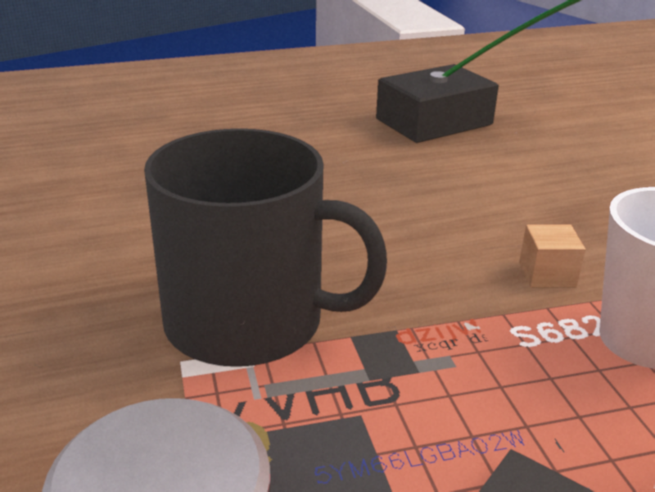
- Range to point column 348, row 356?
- 39.5 cm
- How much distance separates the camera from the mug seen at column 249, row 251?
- 35.0 cm
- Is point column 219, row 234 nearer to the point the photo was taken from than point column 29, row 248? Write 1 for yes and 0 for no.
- 1
